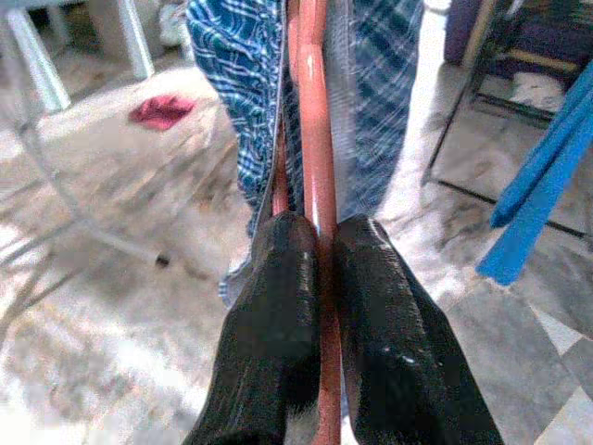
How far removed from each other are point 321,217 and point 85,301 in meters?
1.016

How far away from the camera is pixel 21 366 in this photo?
0.824 m

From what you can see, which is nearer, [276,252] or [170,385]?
[276,252]

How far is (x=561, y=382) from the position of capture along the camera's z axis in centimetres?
86.3

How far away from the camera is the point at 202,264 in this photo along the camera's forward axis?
103.1cm

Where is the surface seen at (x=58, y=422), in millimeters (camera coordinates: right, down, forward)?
(-475, 408, 756)

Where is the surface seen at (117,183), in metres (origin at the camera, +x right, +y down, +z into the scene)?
(-0.592, -0.116, 1.246)

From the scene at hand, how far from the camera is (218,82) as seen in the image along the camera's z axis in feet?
0.508

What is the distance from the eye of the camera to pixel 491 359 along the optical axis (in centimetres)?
88.9

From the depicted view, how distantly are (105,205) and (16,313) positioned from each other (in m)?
0.386

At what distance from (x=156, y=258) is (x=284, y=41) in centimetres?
98.4

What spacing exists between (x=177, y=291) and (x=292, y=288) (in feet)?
3.185

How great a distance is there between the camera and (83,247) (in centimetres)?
104.8

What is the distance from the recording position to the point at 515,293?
1020 millimetres

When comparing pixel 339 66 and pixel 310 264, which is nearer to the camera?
pixel 310 264

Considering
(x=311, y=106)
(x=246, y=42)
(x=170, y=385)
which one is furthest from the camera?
(x=170, y=385)

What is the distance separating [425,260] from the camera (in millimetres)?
1086

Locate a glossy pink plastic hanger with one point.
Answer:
(313, 110)
